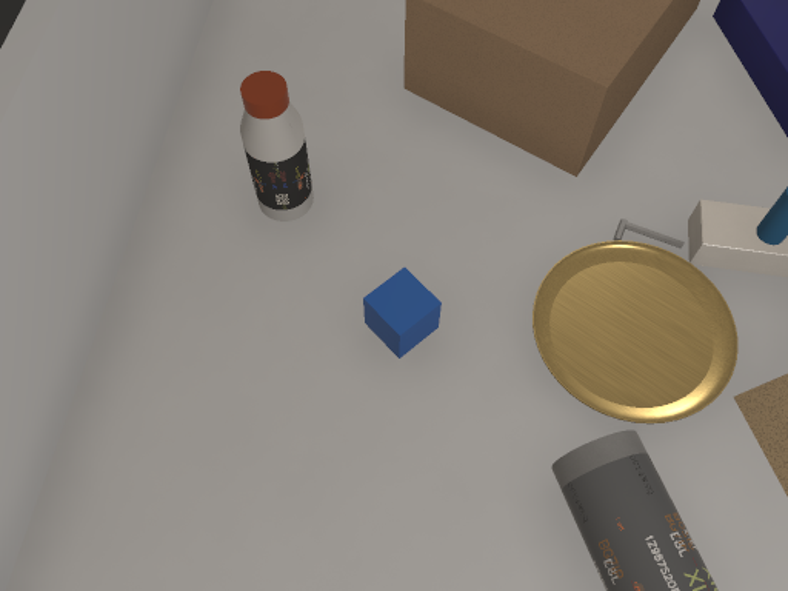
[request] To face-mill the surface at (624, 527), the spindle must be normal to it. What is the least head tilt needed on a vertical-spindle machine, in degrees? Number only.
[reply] 27
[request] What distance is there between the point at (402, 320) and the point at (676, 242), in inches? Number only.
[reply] 9
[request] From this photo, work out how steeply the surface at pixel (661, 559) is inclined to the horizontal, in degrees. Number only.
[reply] 5
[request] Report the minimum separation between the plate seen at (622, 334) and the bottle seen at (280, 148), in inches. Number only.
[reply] 7
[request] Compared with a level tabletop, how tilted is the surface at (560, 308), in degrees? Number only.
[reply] 0
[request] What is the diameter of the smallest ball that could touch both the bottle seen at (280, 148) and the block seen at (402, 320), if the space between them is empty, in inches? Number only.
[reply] 4
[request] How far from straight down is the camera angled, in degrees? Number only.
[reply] 29
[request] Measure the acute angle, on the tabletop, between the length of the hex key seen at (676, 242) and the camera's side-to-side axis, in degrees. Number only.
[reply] 24
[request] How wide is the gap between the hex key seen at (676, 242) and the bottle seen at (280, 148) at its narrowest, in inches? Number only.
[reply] 9
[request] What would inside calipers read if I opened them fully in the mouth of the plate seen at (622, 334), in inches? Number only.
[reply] 5
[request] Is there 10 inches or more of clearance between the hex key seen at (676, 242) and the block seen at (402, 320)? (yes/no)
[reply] No.
